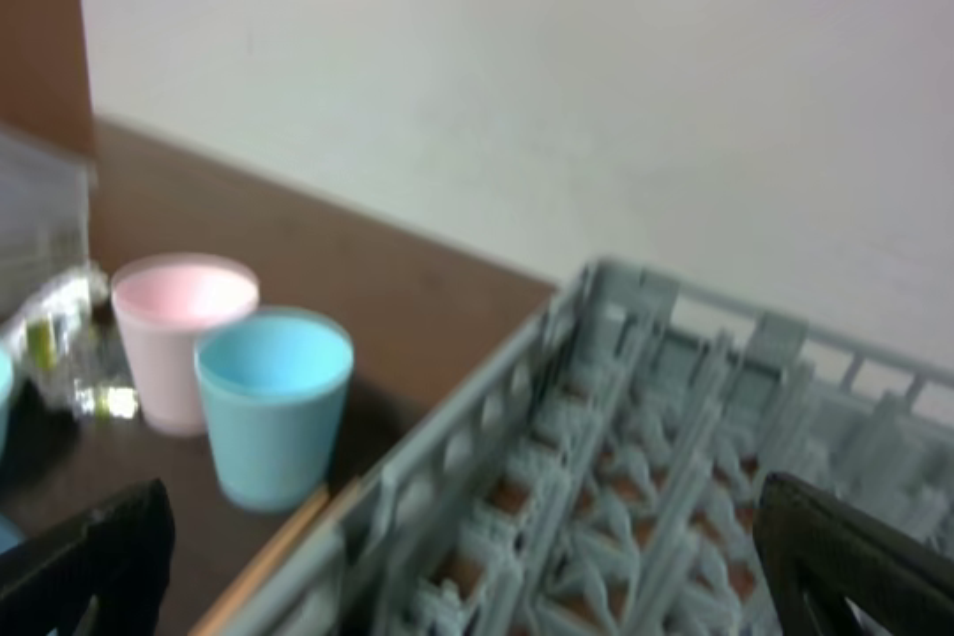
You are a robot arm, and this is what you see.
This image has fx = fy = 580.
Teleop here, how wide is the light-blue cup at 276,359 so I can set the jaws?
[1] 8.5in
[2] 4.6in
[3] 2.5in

3

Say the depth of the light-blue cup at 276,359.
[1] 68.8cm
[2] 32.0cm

2

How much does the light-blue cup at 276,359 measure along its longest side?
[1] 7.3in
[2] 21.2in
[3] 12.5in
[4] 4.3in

4

